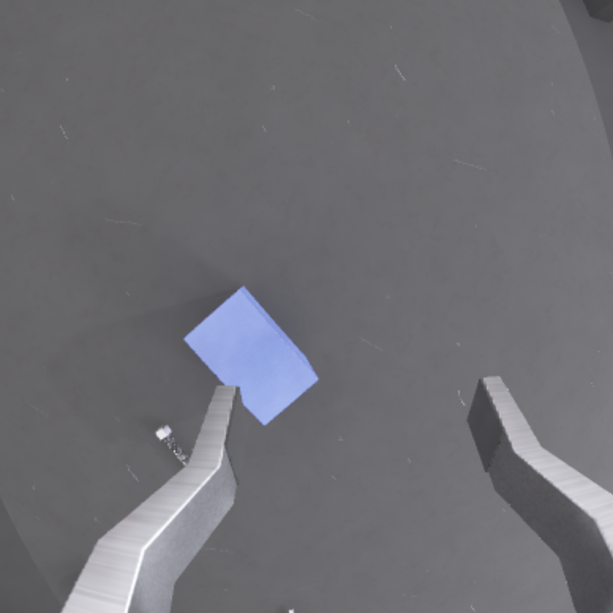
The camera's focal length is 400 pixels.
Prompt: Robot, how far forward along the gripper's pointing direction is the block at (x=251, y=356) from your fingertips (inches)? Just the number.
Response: 4.8

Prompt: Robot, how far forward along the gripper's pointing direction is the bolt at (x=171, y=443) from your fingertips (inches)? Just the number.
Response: 5.1

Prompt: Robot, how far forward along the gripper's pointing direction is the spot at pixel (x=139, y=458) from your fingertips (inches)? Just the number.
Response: 4.9

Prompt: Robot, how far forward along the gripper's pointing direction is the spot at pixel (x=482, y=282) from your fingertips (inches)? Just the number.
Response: 9.4

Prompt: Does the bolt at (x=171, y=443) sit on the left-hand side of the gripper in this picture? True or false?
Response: true

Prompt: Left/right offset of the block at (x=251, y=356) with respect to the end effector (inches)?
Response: 2.2 to the left

